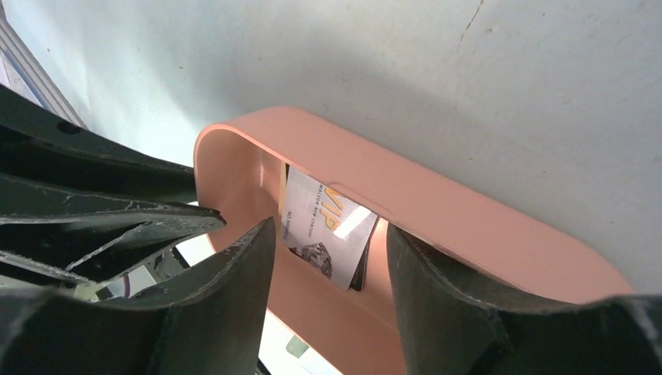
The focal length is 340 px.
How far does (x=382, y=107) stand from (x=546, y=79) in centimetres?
5.8

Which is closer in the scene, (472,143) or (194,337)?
(194,337)

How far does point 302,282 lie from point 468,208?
112 mm

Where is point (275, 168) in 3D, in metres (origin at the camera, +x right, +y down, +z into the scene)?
(-0.033, -0.011, 0.188)

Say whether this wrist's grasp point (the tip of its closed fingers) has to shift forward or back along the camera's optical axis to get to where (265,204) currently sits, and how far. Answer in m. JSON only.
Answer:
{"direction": "forward", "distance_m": 0.055}

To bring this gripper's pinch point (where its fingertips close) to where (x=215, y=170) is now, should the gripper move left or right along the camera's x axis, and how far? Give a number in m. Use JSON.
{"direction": "left", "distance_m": 0.060}

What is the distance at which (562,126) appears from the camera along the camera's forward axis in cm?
10.1

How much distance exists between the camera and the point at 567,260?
9.9cm

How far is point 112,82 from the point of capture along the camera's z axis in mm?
293

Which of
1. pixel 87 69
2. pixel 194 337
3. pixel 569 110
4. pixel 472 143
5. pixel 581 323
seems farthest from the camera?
pixel 87 69

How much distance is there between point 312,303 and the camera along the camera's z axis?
0.18m

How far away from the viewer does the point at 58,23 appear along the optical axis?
0.32 metres

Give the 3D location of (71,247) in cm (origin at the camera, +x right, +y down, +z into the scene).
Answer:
(-13.1, 3.0, 16.7)

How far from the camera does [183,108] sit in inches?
9.29

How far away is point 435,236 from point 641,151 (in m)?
0.06

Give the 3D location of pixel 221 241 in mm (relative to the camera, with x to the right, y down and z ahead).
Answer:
(-64, 31, 193)

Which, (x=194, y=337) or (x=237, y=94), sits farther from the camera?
(x=237, y=94)

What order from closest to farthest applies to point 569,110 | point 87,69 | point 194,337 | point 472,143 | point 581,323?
1. point 581,323
2. point 194,337
3. point 569,110
4. point 472,143
5. point 87,69

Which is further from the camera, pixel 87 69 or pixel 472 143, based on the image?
pixel 87 69

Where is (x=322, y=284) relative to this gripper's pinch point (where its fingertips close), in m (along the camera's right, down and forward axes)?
(-0.005, 0.038, 0.041)

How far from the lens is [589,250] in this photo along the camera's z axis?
0.352 feet

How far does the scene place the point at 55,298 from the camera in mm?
35

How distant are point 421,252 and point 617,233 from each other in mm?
62

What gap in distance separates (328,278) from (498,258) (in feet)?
0.37

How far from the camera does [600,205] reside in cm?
10.3

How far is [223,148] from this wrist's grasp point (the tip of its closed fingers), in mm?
68
